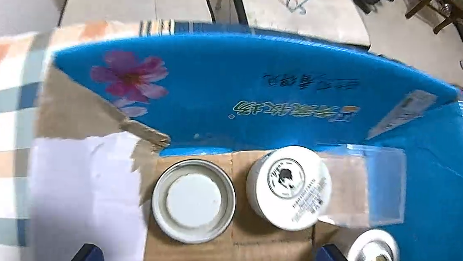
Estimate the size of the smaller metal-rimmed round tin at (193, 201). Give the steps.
Real size ≈ 6.5 cm
Opposite edges: (193, 159), (193, 243)
Size in the image = 243 − 159 = 84 px
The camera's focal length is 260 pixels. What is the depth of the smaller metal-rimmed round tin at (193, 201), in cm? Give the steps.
Distance = focal length × real size ÷ size in the image = 260 × 6.5 ÷ 84 = 20.1 cm
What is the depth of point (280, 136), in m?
0.215
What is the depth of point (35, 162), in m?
0.115
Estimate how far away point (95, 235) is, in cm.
17.4
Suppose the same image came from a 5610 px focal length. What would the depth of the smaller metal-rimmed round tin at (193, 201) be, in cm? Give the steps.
Distance = focal length × real size ÷ size in the image = 5610 × 6.5 ÷ 84 = 434.1 cm
